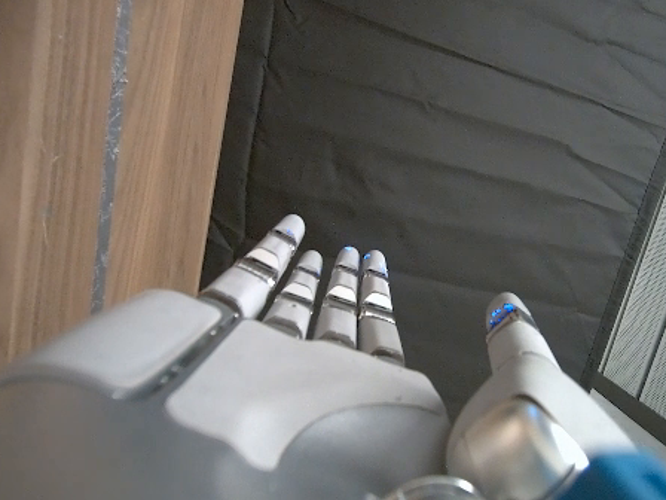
Could you figure out which of the spot at (509, 240) and the spot at (23, 75) is farther away? spot at (509, 240)
distance camera the spot at (266, 79)
(Unit: metres) 0.596
How far into the scene is the spot at (593, 69), counting from the camera, in metres? 0.541
